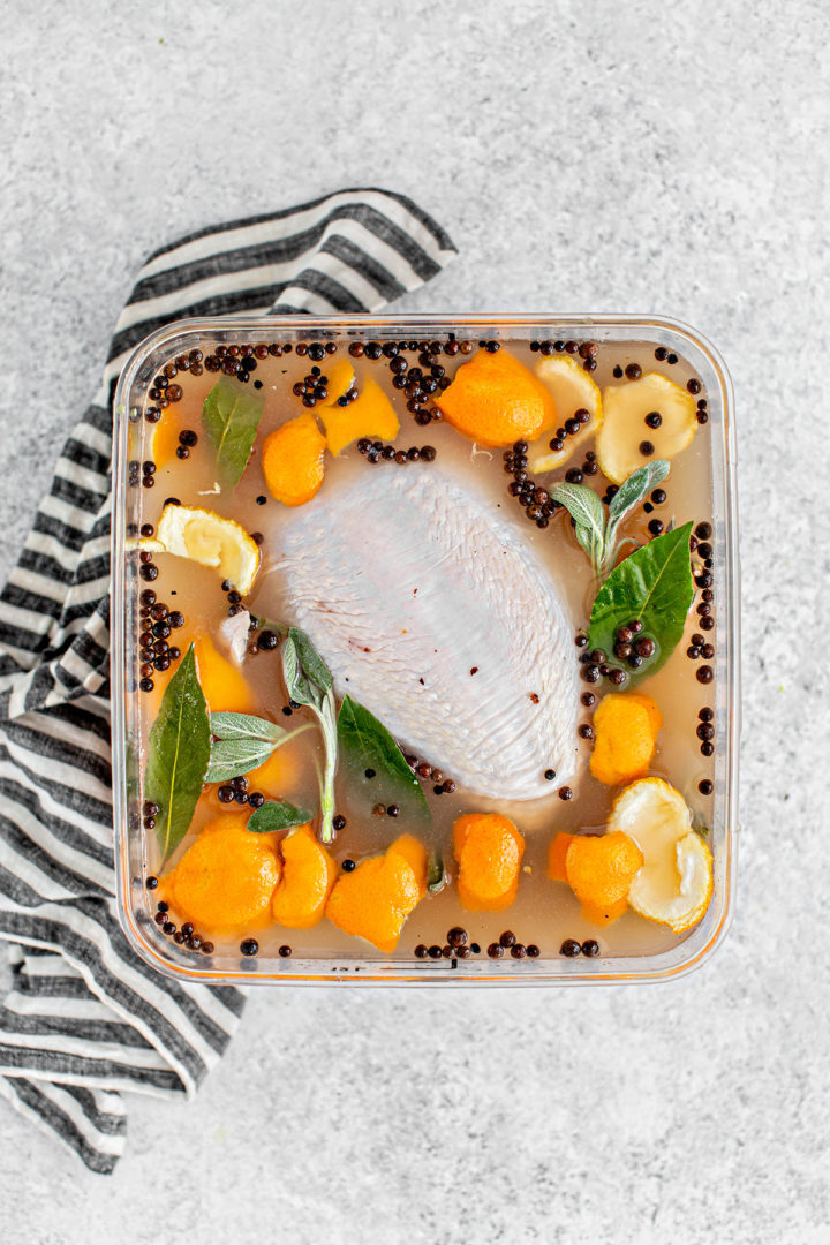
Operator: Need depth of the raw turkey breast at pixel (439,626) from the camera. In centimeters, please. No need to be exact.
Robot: approx. 54 cm
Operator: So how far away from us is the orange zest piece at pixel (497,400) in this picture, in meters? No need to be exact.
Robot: approx. 0.53 m
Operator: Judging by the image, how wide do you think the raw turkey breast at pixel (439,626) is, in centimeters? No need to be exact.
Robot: approx. 9 cm
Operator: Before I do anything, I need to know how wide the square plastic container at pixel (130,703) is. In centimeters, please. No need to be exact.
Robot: approx. 24 cm
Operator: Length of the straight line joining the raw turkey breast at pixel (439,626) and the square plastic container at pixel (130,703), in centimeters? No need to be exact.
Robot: approx. 12 cm
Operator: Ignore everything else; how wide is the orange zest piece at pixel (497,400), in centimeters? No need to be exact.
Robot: approx. 4 cm
